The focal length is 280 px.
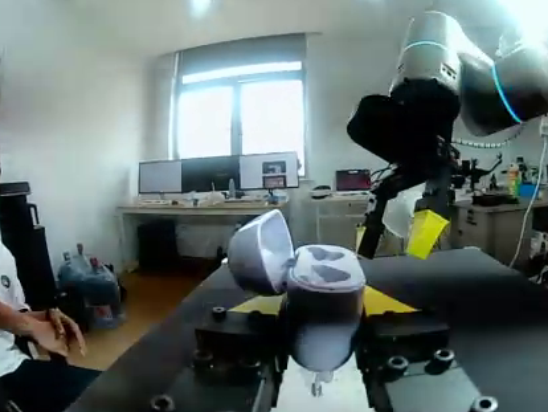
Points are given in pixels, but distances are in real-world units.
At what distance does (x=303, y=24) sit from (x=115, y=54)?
2.026 metres

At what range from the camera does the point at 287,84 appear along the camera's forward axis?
112.10 inches

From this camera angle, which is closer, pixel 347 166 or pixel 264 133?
pixel 347 166

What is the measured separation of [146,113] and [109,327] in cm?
235.5

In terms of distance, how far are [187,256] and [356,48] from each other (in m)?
2.997

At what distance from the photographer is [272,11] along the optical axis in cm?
220.4

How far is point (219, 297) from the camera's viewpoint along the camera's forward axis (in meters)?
0.515

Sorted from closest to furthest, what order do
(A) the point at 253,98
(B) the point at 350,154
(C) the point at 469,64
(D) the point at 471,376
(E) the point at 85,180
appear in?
(D) the point at 471,376, (C) the point at 469,64, (E) the point at 85,180, (B) the point at 350,154, (A) the point at 253,98

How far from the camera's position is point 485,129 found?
1.037ft

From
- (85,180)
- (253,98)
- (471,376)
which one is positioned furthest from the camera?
(253,98)

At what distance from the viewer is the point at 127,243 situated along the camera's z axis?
2660 mm

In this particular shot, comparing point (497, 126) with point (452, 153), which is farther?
point (497, 126)

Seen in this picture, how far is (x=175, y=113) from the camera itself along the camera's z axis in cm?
307.5

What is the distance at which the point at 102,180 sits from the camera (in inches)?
91.50

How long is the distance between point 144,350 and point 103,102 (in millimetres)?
2718

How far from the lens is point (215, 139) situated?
3069 millimetres

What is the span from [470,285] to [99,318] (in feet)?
6.712

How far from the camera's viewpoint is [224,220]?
294.3 centimetres

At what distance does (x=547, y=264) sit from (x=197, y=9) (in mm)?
3444

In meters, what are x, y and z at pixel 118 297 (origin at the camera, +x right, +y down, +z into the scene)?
(-1.105, 0.646, 1.660)

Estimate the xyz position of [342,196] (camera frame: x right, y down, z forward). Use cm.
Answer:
(58.0, -7.7, 233.1)

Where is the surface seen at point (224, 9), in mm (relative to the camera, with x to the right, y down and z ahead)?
(-550, -1807, 2131)

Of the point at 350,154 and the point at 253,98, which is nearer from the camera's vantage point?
the point at 350,154
